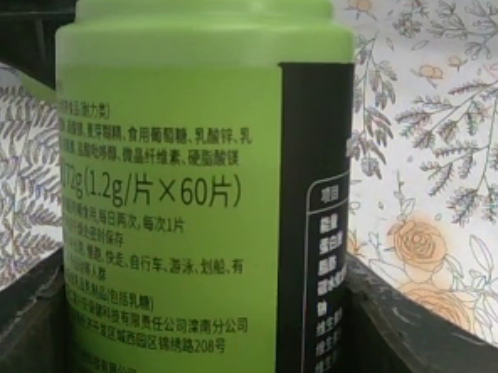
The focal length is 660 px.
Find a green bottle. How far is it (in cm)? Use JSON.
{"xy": [202, 219], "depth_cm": 9.1}
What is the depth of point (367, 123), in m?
0.373
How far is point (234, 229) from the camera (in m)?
0.092
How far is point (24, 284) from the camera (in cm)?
11.3
